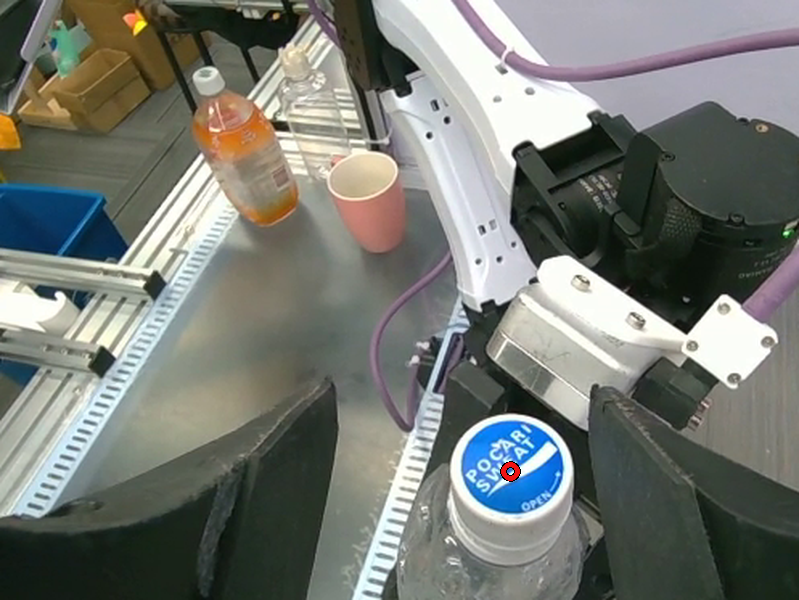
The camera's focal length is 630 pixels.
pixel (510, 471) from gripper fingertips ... 2.1cm
